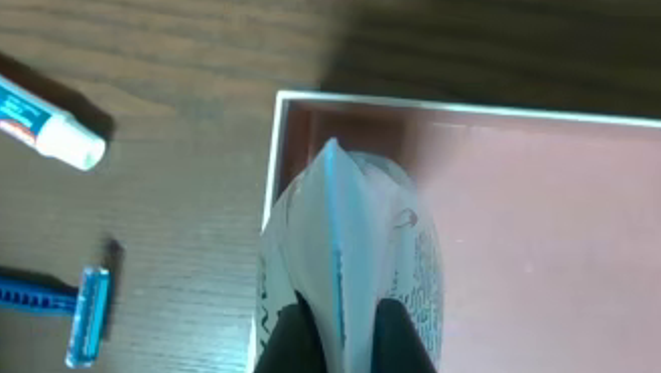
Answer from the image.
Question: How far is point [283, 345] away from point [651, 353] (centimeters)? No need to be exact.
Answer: 27cm

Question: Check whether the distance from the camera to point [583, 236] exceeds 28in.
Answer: No

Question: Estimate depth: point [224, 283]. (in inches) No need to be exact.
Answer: 12in

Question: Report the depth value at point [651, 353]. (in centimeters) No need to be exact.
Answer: 29cm

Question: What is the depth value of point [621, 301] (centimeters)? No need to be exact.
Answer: 29cm

